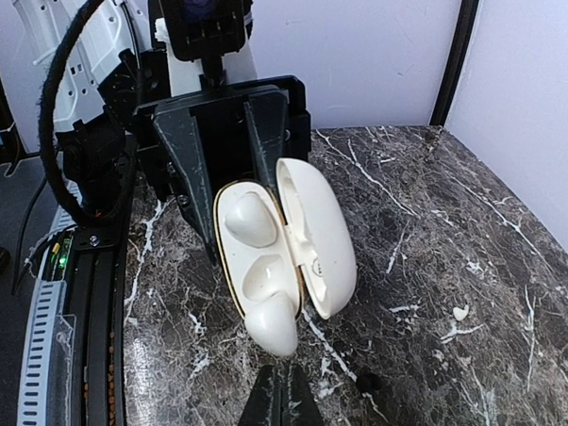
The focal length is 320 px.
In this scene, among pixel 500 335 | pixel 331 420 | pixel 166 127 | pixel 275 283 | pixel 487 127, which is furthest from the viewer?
pixel 487 127

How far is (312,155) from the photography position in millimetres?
578

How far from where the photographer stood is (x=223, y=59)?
6.31 inches

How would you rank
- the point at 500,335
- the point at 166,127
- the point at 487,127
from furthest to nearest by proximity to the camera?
the point at 487,127 → the point at 500,335 → the point at 166,127

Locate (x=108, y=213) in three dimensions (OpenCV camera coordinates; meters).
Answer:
(-0.253, 0.001, 0.419)

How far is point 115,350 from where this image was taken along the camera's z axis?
28.7 centimetres

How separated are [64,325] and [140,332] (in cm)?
9.5

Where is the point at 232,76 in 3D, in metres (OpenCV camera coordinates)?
(-0.029, -0.078, 0.172)

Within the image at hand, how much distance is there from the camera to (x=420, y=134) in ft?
2.254

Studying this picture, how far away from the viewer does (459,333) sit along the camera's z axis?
0.327 meters

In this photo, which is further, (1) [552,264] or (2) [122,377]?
(1) [552,264]

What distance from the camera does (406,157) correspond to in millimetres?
600

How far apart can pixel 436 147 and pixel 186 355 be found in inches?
24.77

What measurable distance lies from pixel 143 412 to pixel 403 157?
58.9 cm

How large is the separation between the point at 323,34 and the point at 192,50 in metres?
0.534

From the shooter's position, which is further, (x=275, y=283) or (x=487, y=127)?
(x=487, y=127)

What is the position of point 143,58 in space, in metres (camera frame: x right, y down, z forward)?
(-0.115, -0.127, 0.228)

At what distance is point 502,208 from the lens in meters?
0.508

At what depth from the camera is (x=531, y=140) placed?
1.683ft

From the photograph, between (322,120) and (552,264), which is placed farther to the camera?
(322,120)

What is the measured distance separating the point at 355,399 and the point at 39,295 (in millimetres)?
384

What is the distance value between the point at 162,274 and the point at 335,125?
52.6 cm

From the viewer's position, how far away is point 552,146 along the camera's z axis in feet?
1.526
